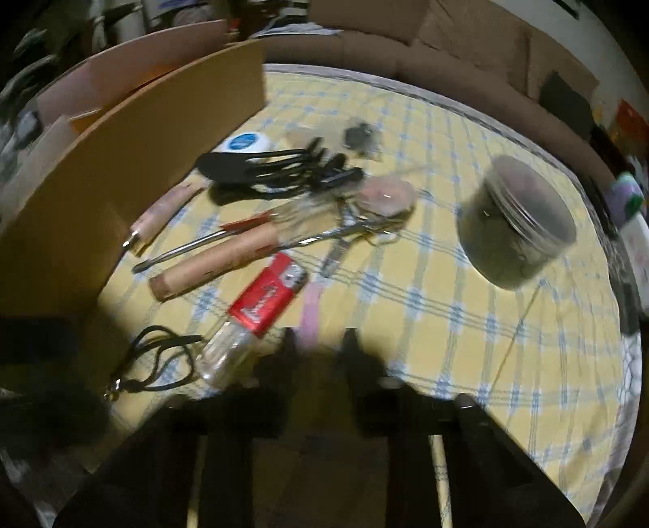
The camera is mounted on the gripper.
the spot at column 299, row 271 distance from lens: 137 mm
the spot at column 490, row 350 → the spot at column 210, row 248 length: 182 mm
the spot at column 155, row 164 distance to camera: 144 mm
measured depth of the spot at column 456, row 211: 180 mm
